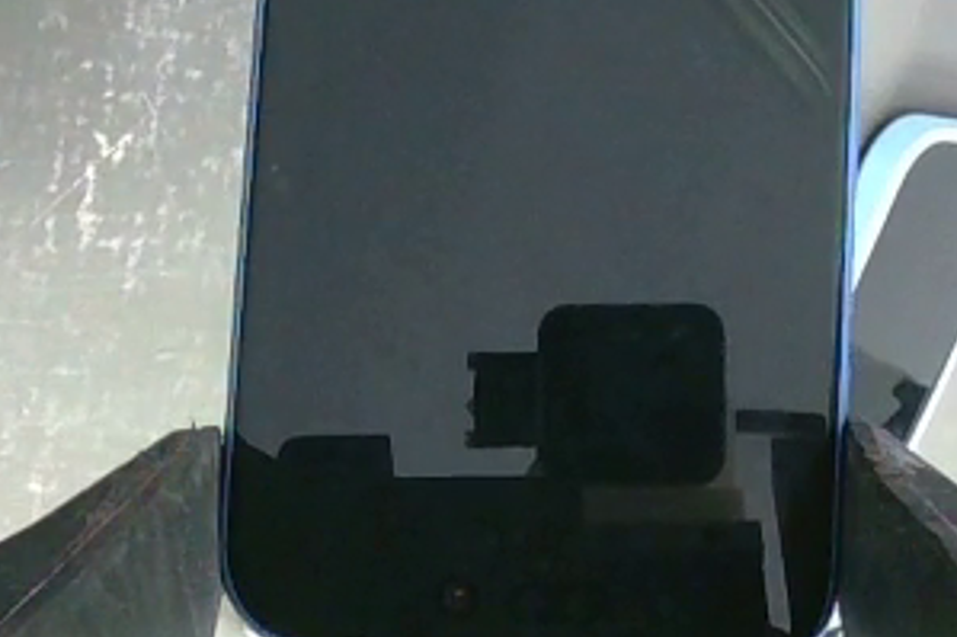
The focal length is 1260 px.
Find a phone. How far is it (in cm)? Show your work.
Location: (536, 440)
Endpoints: (258, 87), (849, 107)
Size in pixels = √((849 - 258)² + (107 - 87)²) = 591 px
True size ≈ 6.7 cm
Distance from the camera = focal length · true size / size in pixels = 1260 · 6.7 / 591 = 14.3 cm
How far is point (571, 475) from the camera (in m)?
0.14
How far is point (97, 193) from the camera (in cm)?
18.8
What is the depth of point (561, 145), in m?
0.14
